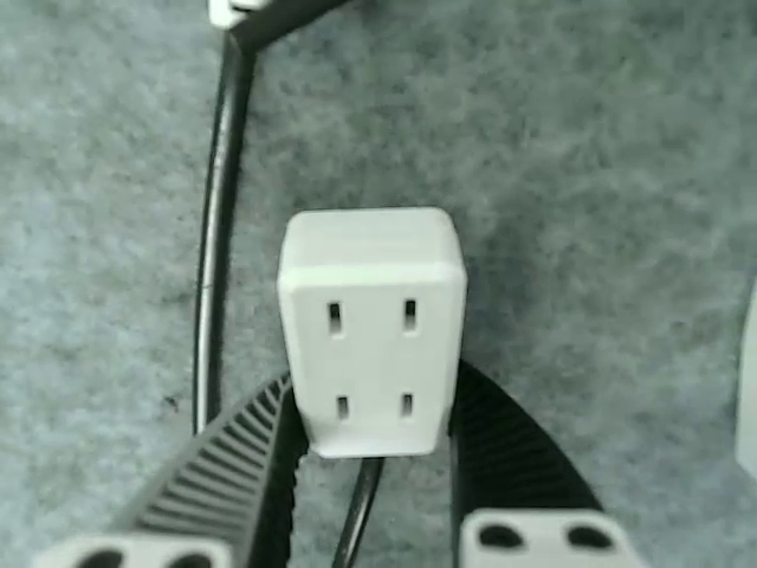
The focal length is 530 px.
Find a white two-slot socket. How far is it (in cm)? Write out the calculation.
Location: (371, 278)
Edge pixels: (285, 336), (460, 329)
Apparent size = √((460 − 285)² + (336 − 329)²) = 175 px
True size ≈ 2.9 cm
Distance = focal length × true size ÷ apparent size = 530 × 2.9 ÷ 175 = 8.8 cm
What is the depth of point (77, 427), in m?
0.117
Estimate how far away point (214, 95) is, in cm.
8.6
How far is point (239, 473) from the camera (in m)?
0.086
